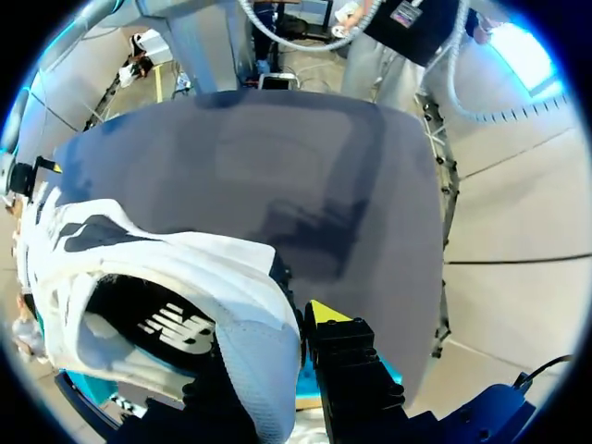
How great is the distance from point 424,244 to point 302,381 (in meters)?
0.42

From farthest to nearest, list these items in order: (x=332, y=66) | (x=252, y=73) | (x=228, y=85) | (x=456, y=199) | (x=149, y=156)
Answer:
(x=332, y=66), (x=456, y=199), (x=252, y=73), (x=228, y=85), (x=149, y=156)

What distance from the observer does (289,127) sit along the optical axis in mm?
421

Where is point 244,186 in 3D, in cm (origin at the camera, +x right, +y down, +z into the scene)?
(-10.3, -8.4, 39.3)

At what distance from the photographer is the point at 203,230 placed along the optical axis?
372 millimetres

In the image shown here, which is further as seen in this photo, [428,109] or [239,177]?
[428,109]

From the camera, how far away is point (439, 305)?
0.41 meters

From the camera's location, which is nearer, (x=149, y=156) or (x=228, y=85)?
(x=149, y=156)

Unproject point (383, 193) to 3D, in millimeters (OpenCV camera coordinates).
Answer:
(210, -78, 424)

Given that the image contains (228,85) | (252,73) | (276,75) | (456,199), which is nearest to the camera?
(228,85)

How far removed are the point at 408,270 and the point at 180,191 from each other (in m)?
0.56

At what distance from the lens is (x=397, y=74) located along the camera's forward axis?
2.050 feet

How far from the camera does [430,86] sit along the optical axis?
4.492 ft

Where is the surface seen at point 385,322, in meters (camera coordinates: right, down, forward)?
(0.213, 0.224, 0.384)

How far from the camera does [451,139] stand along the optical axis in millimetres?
1295

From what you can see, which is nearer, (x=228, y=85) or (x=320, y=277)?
(x=320, y=277)

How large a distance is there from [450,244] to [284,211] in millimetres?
1396

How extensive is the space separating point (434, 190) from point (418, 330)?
391mm

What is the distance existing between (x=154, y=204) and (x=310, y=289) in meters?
0.40

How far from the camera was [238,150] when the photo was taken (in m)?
0.40

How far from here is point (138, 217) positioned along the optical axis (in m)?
0.36

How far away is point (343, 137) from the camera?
17.03 inches

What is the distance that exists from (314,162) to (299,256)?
20.7 cm
